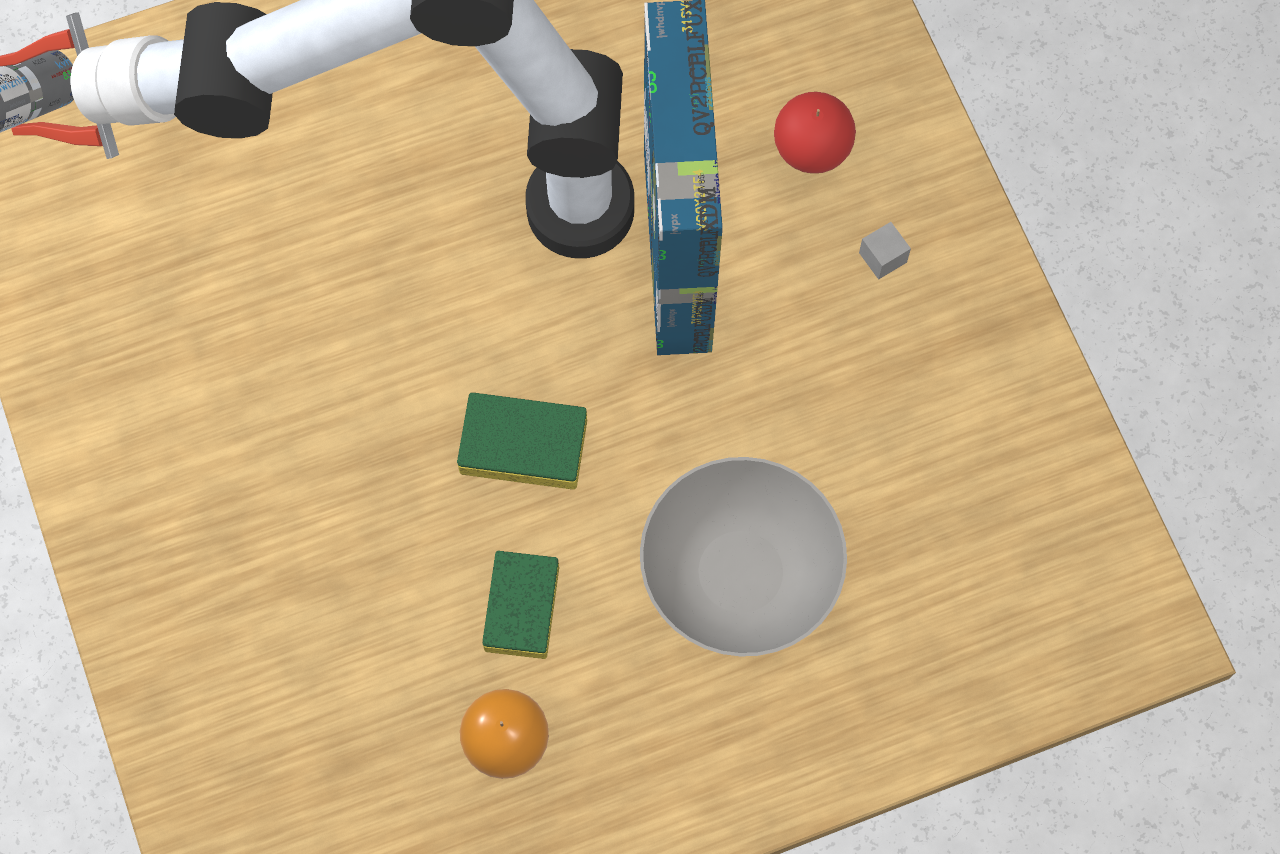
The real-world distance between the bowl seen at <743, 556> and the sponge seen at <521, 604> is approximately 0.7 feet.
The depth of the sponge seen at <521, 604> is 6.5 feet.
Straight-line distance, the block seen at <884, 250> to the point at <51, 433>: 2.5 feet.
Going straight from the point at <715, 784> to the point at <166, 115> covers 2.4 feet.
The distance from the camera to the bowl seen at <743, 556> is 6.6 feet.
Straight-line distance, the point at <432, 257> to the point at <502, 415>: 0.6 feet.
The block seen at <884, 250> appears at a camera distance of 6.8 feet.
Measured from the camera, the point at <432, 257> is 6.9 feet away.
